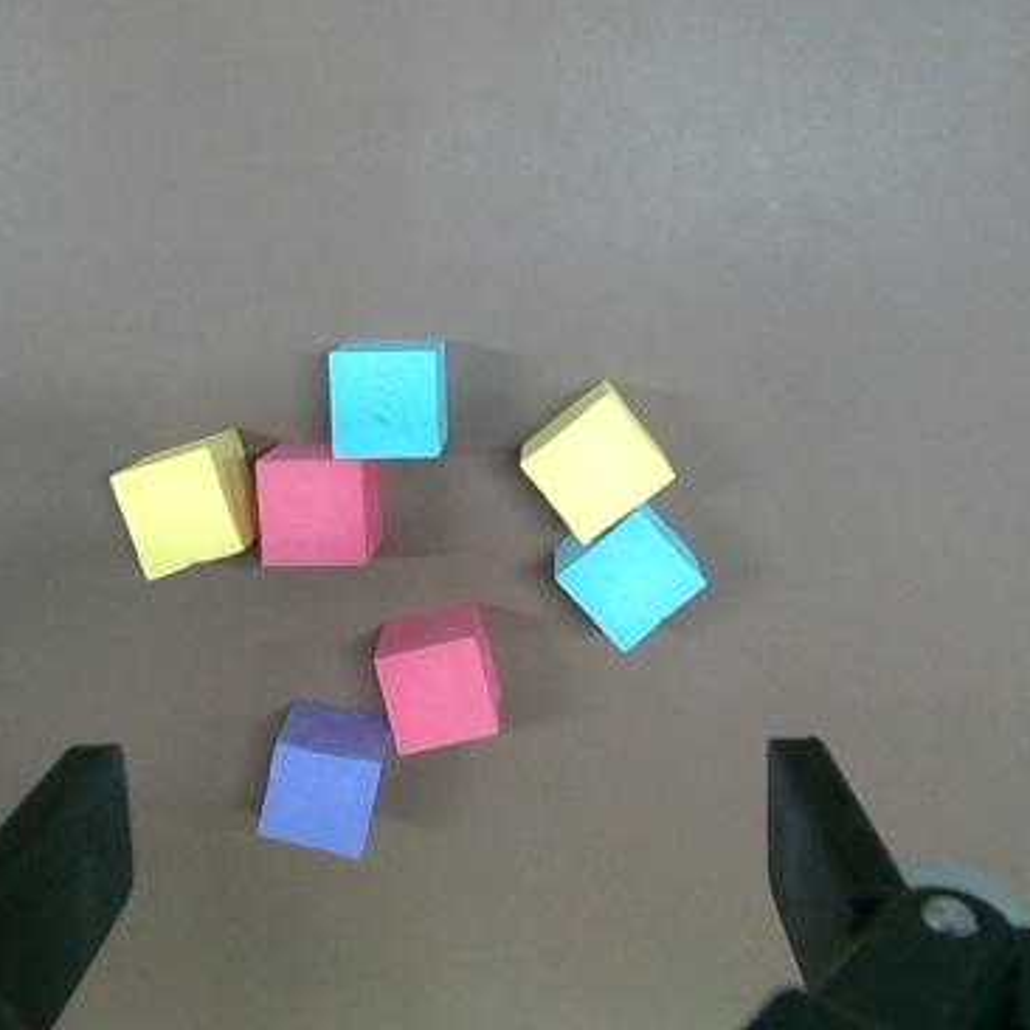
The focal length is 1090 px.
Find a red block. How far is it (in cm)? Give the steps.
Position in the image: (319, 502)
Edges: (257, 503), (381, 503)
Apparent span = 381 - 257 = 124 px
Real span ~ 6.7 cm
Distance from the camera = focal length * real span / apparent span = 1090 * 6.7 / 124 = 58.9 cm
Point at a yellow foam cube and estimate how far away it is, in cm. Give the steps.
Position in the image: (592, 460)
Edges: (559, 416), (630, 511)
Apparent span = sqrt((630 - 559)**2 + (511 - 416)**2) = 119 px
Real span ~ 6.4 cm
Distance from the camera = focal length * real span / apparent span = 1090 * 6.4 / 119 = 58.6 cm
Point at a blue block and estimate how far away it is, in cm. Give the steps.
Position in the image: (637, 572)
Edges: (583, 608), (670, 532)
Apparent span = sqrt((670 - 583)**2 + (608 - 532)**2) = 116 px
Real span ~ 6.4 cm
Distance from the camera = focal length * real span / apparent span = 1090 * 6.4 / 116 = 60.1 cm
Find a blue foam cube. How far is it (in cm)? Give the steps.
Position in the image: (386, 384)
Edges: (330, 399), (446, 399)
Apparent span = 446 - 330 = 116 px
Real span ~ 6.3 cm
Distance from the camera = focal length * real span / apparent span = 1090 * 6.3 / 116 = 59.2 cm
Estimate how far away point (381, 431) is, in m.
0.592
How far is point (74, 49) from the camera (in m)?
0.631
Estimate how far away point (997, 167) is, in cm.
62.5
